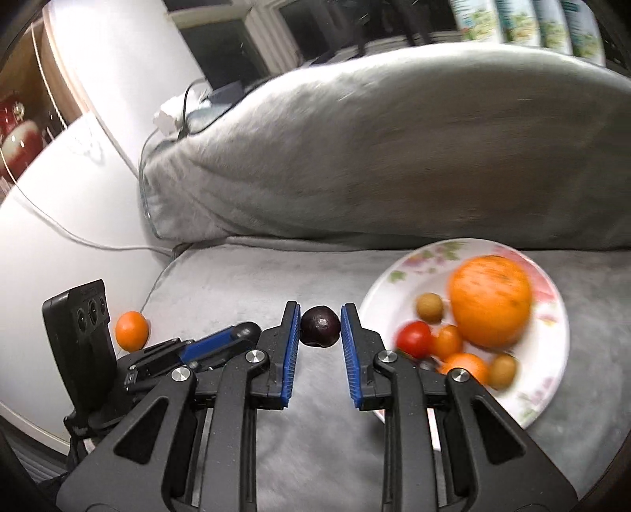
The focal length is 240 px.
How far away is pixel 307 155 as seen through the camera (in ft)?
0.663

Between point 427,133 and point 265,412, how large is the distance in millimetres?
280

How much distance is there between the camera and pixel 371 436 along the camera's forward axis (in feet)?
0.481

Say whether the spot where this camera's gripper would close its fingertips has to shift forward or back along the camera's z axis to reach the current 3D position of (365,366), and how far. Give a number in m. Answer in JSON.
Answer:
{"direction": "back", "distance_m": 0.052}

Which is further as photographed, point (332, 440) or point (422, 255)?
point (422, 255)

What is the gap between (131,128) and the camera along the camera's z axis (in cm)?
35.2

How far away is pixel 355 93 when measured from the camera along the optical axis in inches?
6.03

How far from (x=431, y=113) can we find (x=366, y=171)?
0.074 meters

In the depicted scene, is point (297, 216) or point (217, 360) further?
point (297, 216)

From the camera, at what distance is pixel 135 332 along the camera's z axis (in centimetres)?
31.3

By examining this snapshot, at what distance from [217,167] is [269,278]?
156mm

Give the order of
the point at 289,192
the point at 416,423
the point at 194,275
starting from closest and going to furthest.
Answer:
1. the point at 416,423
2. the point at 289,192
3. the point at 194,275

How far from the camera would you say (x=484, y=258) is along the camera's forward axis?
0.496 feet

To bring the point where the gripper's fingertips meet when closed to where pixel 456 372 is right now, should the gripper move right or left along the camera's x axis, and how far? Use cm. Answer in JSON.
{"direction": "right", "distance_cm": 4.8}

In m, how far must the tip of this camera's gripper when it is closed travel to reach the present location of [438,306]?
0.112

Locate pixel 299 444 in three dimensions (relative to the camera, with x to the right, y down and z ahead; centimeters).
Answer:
(-1.5, 17.0, 15.9)

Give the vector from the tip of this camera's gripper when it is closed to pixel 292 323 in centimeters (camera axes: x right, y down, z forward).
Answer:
(-1.2, -0.4, -2.7)

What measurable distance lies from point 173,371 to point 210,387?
1.5cm

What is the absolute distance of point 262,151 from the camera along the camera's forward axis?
21.6 cm

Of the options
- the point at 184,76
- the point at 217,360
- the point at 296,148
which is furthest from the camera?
the point at 184,76

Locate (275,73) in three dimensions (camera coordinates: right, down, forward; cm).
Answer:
(-17.0, -70.9, 78.5)

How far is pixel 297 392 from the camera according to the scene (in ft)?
0.647

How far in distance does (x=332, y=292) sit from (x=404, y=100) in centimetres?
20.0

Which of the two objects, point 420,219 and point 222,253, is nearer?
point 420,219

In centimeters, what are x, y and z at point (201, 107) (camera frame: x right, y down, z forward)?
(-15.6, -19.1, 26.1)

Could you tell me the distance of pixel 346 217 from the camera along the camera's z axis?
24.7 centimetres

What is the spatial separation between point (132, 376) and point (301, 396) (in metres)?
0.151
